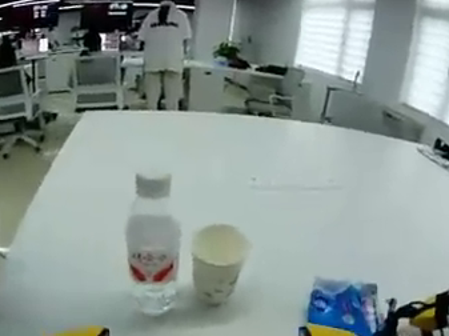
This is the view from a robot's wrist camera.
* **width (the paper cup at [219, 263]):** 5.6cm
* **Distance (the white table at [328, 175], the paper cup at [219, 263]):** 56.9cm
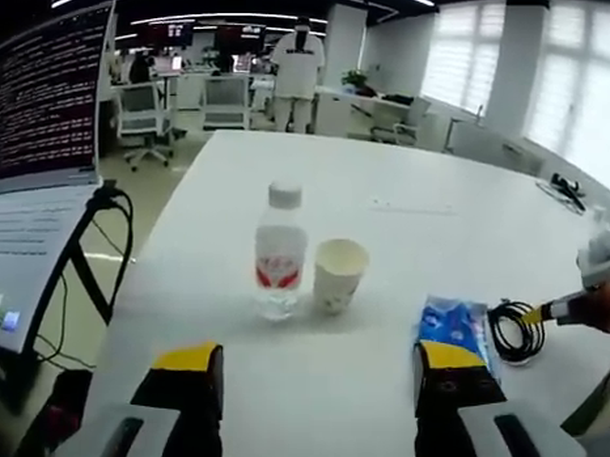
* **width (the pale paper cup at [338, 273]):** 5.8cm
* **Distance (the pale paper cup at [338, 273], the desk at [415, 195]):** 51.9cm
